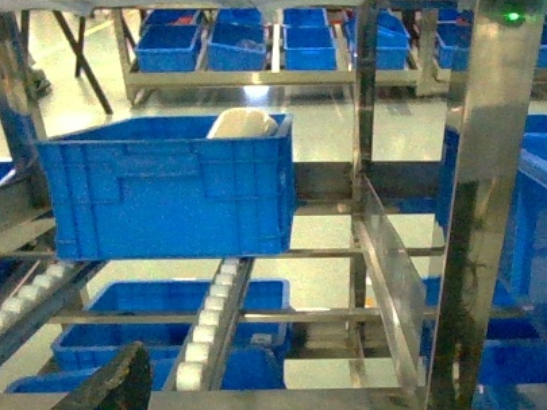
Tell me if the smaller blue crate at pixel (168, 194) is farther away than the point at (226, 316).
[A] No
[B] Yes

[B] Yes

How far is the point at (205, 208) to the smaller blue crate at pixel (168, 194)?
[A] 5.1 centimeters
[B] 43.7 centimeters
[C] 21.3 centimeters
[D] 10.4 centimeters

[A] 5.1 centimeters

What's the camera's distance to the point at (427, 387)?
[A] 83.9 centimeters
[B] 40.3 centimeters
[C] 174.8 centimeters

[B] 40.3 centimeters

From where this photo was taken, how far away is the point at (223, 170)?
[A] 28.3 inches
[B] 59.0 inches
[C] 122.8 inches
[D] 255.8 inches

[A] 28.3 inches

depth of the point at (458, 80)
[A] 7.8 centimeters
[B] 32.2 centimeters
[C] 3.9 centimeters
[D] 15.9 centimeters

[B] 32.2 centimeters

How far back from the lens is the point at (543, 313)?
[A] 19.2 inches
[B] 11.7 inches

[A] 19.2 inches

